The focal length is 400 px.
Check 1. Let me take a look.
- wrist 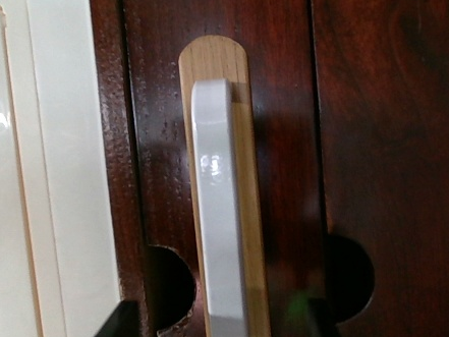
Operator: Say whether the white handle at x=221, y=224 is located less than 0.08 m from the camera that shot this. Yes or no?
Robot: no
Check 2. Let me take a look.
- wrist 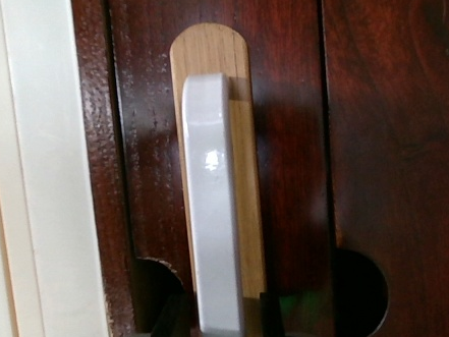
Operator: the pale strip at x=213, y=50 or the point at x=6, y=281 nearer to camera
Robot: the pale strip at x=213, y=50
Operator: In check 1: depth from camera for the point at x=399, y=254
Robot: 0.166 m
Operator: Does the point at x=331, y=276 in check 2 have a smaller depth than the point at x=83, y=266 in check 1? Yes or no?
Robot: yes
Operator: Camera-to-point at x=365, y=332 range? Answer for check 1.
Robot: 0.171 m
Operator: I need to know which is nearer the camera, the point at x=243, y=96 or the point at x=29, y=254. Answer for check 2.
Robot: the point at x=243, y=96
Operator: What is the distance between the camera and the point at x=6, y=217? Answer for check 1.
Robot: 0.189 m
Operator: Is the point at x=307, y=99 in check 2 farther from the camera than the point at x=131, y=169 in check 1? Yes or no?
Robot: no
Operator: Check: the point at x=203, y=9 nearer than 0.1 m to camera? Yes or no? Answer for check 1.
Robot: no
